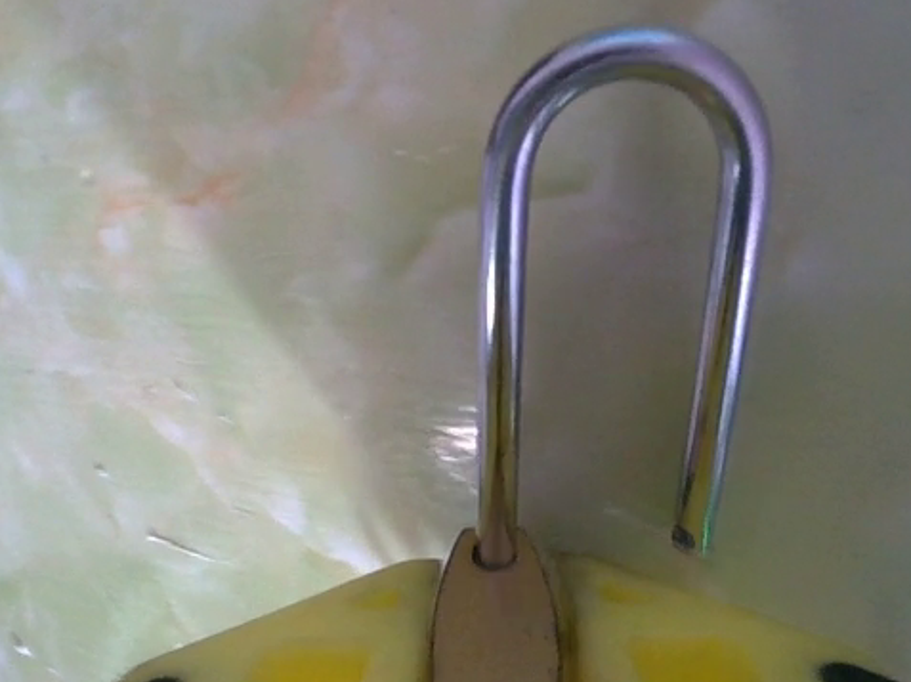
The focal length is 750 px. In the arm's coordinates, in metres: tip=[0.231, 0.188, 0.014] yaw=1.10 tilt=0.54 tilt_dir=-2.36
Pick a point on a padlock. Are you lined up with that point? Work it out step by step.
Padlock: pixel (495, 604)
Spot straight below the gripper: (515, 573)
Gap right in the image ≈ 0.006 m (measured in the arm's xy plane; from this camera angle, the point appears left of the landing spot)
Gap up in the image ≈ 0.008 m (measured in the arm's xy plane; from this camera angle, the point appears below the landing spot)
Image right, in the arm's axes = (cos(yaw), sin(yaw)) = (cos(1.10), sin(1.10)) = (0.454, 0.891)
Image up, in the arm's axes = (-sin(yaw), cos(yaw)) = (-0.891, 0.454)
Move = gap right × image right + gap up × image up = 0.006 × (0.454, 0.891) + 0.008 × (-0.891, 0.454) = (-0.004, 0.009) m
Target = tip + move = (0.231, 0.188) + (-0.004, 0.009) = (0.227, 0.197) m
Distance to move = √((-0.004)² + 0.009²) = 0.010 m
Lined up (within 0.02 m)? 0.010 < 0.02, so yes
